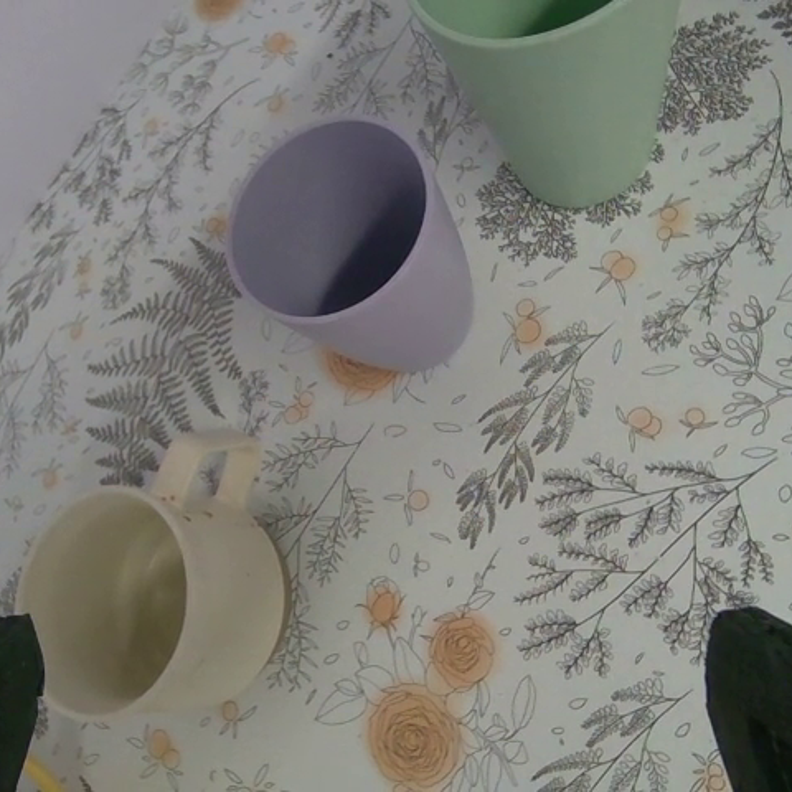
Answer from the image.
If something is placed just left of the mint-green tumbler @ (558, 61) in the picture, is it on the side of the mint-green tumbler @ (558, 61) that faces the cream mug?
yes
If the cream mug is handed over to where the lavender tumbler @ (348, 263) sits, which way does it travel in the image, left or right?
right
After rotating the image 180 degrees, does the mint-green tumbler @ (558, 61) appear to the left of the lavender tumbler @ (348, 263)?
yes
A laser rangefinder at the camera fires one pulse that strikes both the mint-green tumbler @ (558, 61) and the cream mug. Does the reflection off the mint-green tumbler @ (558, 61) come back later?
no
